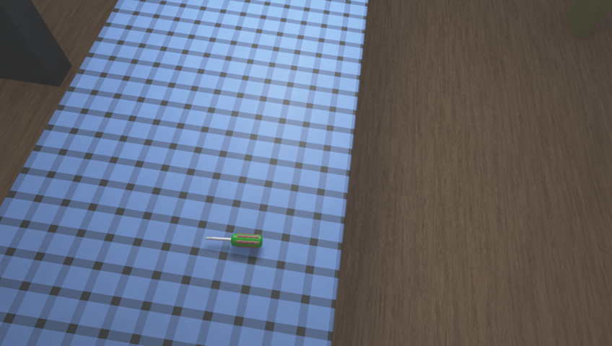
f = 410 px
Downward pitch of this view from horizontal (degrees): 61°
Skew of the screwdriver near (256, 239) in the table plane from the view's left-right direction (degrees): 3°
